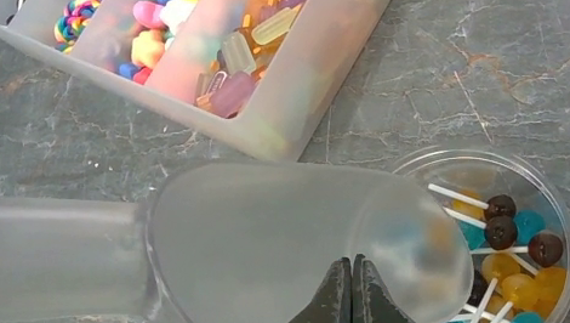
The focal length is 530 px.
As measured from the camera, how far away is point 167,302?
0.409ft

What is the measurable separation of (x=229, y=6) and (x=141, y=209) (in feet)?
0.694

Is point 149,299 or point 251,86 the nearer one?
point 149,299

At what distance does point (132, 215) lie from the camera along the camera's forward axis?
12.7 centimetres

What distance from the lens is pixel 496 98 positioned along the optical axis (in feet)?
0.833

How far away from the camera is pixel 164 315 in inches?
4.94

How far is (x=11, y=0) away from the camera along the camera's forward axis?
0.438 m

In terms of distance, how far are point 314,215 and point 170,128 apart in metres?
0.216

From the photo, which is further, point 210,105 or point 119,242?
point 210,105

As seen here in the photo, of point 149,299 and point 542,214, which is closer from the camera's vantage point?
point 149,299

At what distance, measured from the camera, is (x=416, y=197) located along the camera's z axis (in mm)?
171

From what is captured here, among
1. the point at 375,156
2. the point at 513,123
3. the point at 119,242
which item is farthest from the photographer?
the point at 375,156

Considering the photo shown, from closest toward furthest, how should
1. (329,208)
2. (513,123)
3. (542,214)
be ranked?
(329,208) < (542,214) < (513,123)

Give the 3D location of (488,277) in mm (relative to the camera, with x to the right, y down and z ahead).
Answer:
(84, 47, 203)

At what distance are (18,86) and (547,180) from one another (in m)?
0.398

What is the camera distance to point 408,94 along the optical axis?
0.279 metres

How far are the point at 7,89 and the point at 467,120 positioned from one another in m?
0.365

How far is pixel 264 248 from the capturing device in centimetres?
14.3

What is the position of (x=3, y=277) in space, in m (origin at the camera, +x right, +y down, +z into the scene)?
(-0.056, 0.024, 0.113)

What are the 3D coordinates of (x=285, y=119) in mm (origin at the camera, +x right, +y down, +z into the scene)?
(2, -21, 272)

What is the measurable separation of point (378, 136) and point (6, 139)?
0.969 ft

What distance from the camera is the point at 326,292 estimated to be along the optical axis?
0.367 feet
